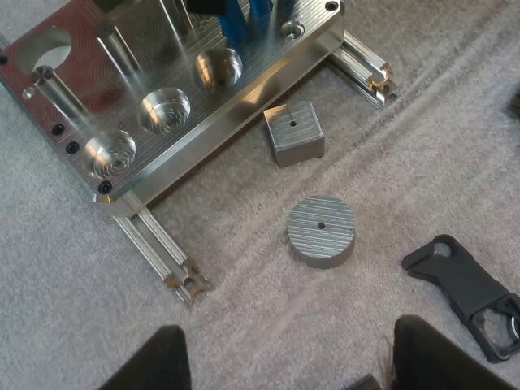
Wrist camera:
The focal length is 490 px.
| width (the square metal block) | 4.1 centimeters. |
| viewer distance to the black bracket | 34.1 centimeters. |
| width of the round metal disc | 4.9 centimeters. |
